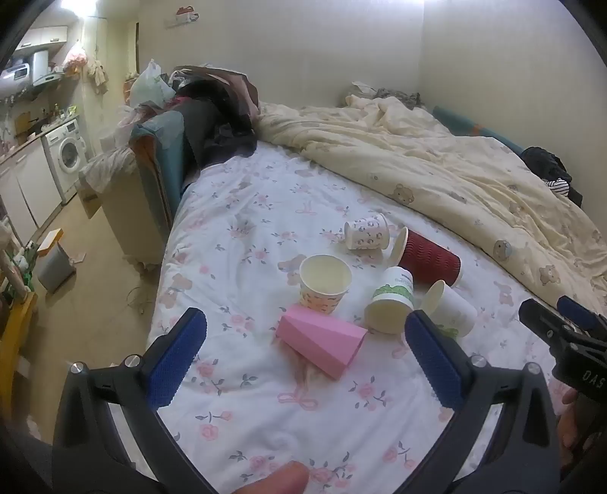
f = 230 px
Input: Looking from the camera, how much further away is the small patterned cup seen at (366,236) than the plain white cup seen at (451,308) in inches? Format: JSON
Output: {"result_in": 5.3}
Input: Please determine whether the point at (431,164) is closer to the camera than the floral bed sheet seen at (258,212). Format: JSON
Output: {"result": false}
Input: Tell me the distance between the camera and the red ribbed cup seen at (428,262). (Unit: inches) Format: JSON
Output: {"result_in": 13.2}
